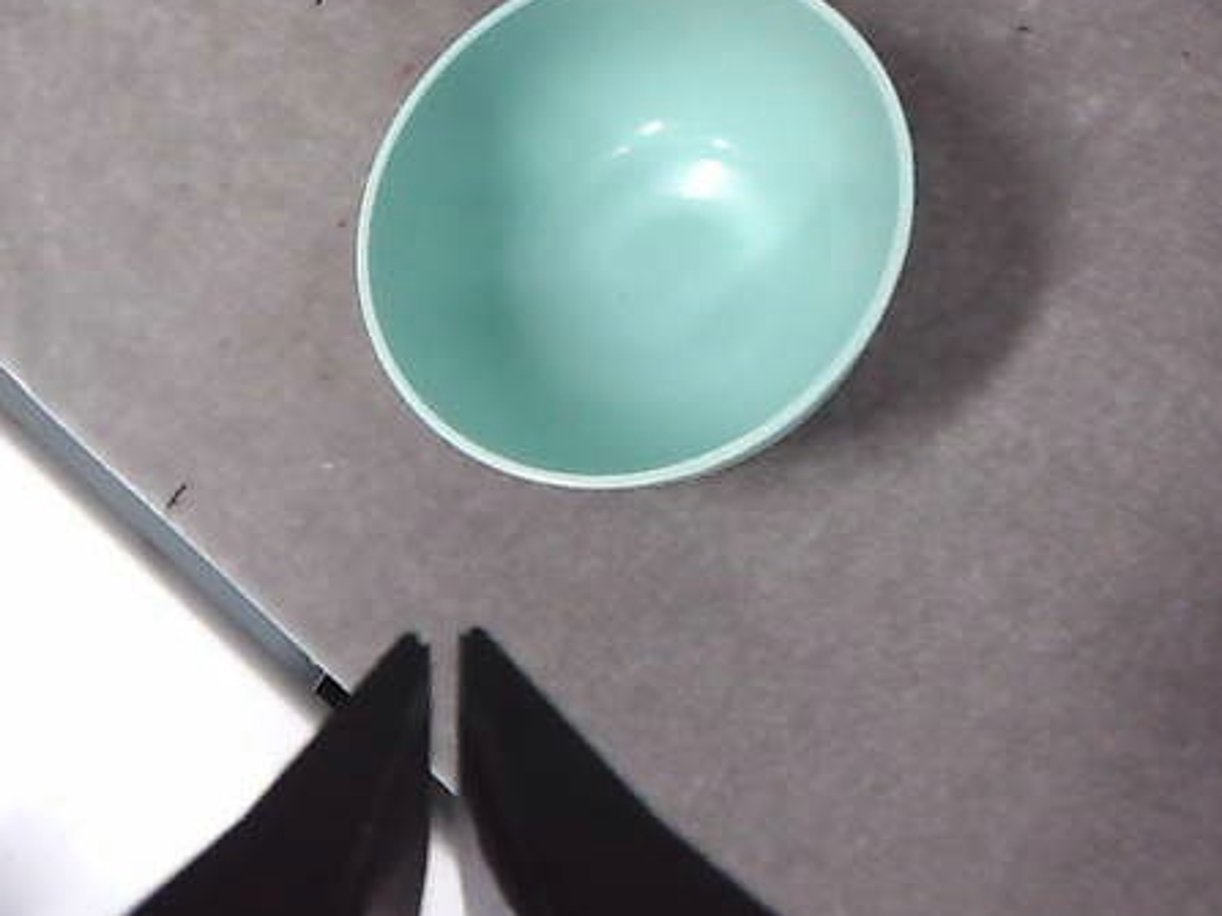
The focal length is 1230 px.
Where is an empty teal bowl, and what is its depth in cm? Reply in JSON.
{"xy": [635, 217], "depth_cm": 31.2}
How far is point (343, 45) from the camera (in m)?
0.369
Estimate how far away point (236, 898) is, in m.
0.076
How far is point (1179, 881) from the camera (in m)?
0.235
